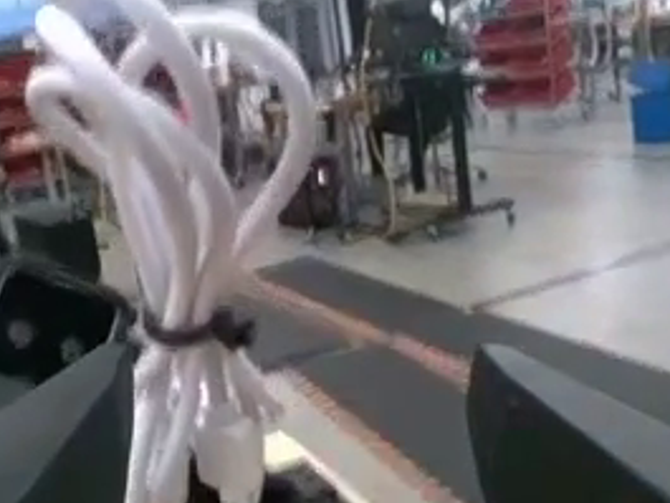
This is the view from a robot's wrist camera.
If I'm looking through this camera, how far away is the point at (562,279)? Answer in m. Answer: The camera is separated from the point at (562,279) by 3.94 metres.
Is the distance from the camera to the point at (623,226) greater than the distance to the point at (552,271)? Answer: yes
the depth at the point at (461,398)? Answer in m. Answer: The estimated depth of the point at (461,398) from the camera is 2.85 metres.
Compute the depth of the point at (458,26) in camera coordinates. Answer in m. Answer: Along the camera's viewing axis, the point at (458,26) is 5.25 metres out.
Estimate depth: the point at (365,112). Answer in m. Answer: The photo places the point at (365,112) at a depth of 5.30 metres.
Distance of the point at (605,56) from camera < 10 metres? Answer: yes
